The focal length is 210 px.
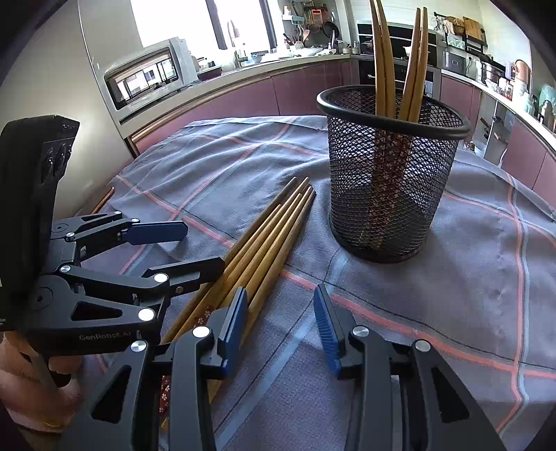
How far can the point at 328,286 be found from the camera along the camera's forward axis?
131 millimetres

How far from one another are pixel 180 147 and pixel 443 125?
382 mm

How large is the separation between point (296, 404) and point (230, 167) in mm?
243

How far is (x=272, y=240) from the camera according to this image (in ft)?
0.520

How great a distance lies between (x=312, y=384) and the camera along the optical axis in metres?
0.095

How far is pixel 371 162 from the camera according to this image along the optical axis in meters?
0.090

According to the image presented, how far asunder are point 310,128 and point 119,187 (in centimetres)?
34.4

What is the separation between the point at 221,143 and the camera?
29.6cm

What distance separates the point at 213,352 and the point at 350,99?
16.3cm

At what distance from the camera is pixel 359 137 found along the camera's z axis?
0.084 m

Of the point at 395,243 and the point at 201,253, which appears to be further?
the point at 201,253

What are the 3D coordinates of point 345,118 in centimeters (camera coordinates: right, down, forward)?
(2.9, -5.3, 7.9)

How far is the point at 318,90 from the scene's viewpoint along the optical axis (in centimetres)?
121.6

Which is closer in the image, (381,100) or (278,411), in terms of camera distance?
(278,411)

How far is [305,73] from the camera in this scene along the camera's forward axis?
3.340 feet

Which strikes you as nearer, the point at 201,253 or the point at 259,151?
the point at 201,253

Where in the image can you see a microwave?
[146, 76]

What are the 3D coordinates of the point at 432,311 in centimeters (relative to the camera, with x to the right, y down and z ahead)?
(9.5, 4.4, 10.2)

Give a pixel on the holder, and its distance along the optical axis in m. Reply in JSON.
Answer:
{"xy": [389, 173], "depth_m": 0.088}
